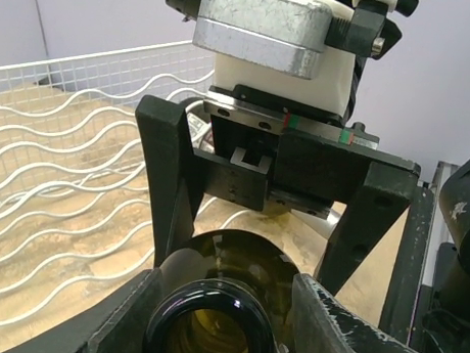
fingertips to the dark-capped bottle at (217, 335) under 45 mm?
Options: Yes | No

Yes

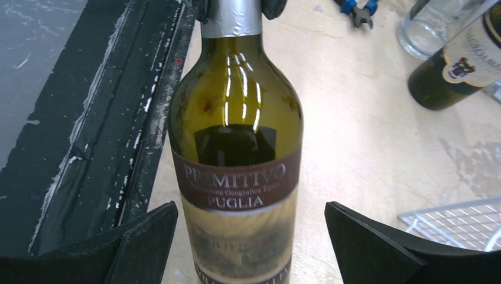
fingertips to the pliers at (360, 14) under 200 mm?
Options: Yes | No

No

